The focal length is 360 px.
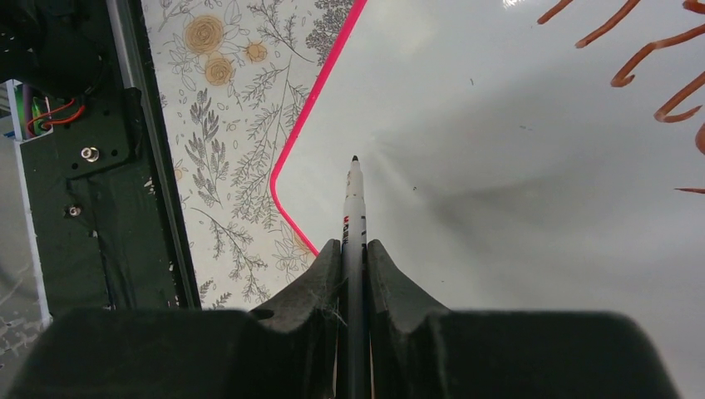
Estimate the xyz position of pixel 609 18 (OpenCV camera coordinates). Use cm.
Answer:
(8.0, -5.8, 11.2)

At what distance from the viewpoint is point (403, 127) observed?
180 mm

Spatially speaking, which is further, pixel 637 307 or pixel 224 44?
pixel 224 44

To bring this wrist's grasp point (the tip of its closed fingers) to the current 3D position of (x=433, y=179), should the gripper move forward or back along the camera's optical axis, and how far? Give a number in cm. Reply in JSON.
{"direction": "forward", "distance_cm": 3.4}

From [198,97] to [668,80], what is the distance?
1.100ft

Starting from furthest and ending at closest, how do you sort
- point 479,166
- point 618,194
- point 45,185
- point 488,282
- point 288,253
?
1. point 45,185
2. point 288,253
3. point 488,282
4. point 479,166
5. point 618,194

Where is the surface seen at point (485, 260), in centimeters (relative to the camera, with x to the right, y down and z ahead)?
(6.7, 2.9, 18.6)

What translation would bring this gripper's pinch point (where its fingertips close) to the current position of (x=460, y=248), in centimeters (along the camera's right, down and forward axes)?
(5.7, 0.5, 4.3)

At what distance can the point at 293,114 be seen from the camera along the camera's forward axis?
321 mm

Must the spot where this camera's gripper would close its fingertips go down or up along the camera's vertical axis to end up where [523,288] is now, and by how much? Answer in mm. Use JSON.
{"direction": "down", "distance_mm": 24}

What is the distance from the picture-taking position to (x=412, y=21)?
15.2 cm

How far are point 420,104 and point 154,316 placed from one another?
0.506 feet

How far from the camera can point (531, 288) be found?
0.578 ft

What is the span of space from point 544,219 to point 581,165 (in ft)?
0.097

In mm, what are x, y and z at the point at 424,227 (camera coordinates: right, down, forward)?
(38, 13, 202)

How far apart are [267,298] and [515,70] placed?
0.835 feet

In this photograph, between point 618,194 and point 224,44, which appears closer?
point 618,194

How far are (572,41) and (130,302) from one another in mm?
366

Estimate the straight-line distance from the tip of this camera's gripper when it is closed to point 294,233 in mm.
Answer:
169

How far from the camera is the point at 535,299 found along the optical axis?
177 millimetres

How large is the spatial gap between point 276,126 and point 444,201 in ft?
0.629

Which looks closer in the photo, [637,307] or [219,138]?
[637,307]

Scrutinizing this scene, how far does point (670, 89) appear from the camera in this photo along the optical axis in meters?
0.110

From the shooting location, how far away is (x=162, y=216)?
32.3 centimetres

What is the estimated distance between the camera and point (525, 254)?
17.0cm

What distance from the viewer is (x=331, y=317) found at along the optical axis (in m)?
0.087

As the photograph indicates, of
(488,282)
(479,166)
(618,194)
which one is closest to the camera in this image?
(618,194)
